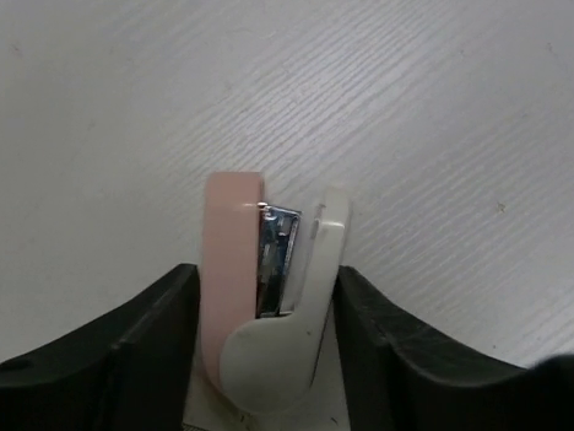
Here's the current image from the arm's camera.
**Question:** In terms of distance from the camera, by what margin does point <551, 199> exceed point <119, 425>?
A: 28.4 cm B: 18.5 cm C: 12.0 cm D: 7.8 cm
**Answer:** D

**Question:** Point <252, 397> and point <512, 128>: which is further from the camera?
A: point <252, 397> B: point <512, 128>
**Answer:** B

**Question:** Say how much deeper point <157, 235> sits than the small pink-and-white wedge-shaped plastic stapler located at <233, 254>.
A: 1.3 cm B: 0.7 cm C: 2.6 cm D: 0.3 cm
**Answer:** C

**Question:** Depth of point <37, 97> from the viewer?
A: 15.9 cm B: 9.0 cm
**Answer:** A

